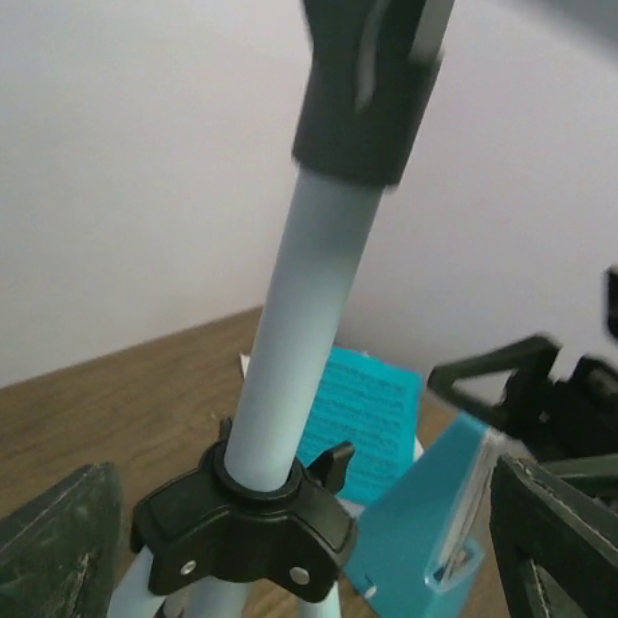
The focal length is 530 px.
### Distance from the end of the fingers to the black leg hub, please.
about 5.4 centimetres

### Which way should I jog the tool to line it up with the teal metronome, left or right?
right

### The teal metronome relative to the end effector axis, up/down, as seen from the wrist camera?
down: 25.8 centimetres

